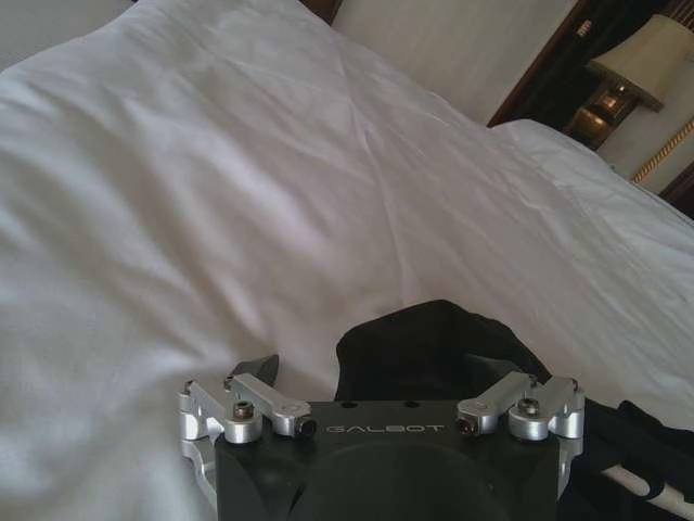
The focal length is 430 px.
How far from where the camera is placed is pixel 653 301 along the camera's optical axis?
0.72 m

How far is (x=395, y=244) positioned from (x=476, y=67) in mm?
3436

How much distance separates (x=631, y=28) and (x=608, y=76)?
3.563 ft

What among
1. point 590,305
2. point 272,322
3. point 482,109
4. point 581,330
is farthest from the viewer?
point 482,109

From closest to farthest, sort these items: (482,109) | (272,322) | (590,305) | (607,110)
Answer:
1. (272,322)
2. (590,305)
3. (607,110)
4. (482,109)

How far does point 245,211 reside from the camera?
28.5 cm

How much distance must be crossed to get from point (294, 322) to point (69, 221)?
117mm

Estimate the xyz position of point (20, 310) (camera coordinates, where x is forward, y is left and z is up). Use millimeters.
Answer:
(155, 120, -16)

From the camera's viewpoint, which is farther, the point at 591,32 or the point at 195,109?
the point at 591,32

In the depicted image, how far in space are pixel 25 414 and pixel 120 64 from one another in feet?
1.03

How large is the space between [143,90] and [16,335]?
24.8 centimetres

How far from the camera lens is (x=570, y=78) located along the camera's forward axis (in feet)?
10.38

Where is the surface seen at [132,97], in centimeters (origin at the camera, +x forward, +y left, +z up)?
(31.8, 16.1, 12.6)

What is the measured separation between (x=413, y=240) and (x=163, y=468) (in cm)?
26.0

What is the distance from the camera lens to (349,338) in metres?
0.23

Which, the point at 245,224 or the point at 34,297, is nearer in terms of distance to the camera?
the point at 34,297

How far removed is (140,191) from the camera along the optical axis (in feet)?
0.80

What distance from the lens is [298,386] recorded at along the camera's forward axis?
0.19 m

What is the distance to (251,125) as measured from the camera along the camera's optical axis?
0.38 meters

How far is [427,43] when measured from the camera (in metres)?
3.13

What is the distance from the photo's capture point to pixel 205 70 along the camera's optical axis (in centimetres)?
45.1

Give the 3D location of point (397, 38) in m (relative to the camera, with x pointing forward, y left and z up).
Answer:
(3.079, -0.354, 1.648)
